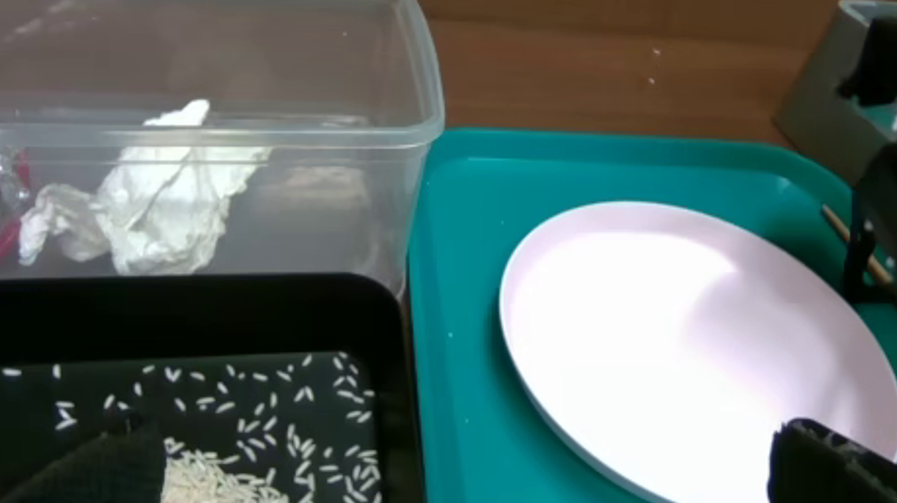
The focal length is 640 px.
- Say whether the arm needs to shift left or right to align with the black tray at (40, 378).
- Left
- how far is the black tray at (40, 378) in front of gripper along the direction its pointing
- 12.9 centimeters
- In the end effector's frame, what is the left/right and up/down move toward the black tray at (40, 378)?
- Left by 17.4 centimeters; down by 9.8 centimeters
